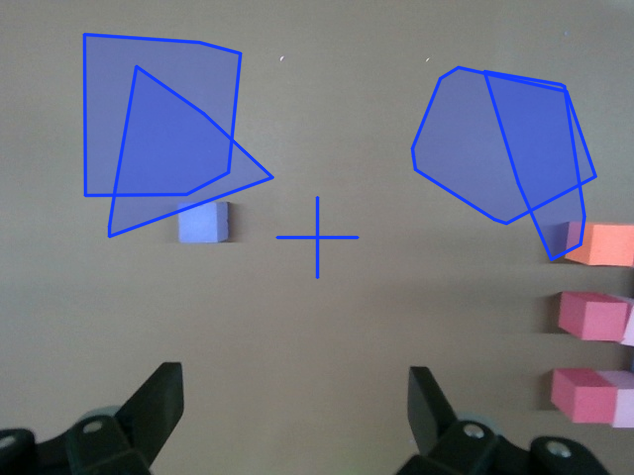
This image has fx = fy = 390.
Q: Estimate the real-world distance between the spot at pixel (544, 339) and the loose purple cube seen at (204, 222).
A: 22.8 inches
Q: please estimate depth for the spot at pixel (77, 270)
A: 25.4 inches
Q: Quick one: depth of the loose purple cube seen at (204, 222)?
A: 22.4 inches
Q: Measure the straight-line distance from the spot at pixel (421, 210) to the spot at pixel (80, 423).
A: 21.6 inches
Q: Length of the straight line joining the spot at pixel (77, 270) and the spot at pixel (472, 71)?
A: 28.1 inches
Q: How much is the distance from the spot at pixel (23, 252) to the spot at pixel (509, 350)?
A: 32.8 inches
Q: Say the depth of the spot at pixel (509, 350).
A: 25.0 inches
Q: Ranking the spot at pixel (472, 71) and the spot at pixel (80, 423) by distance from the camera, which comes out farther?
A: the spot at pixel (472, 71)
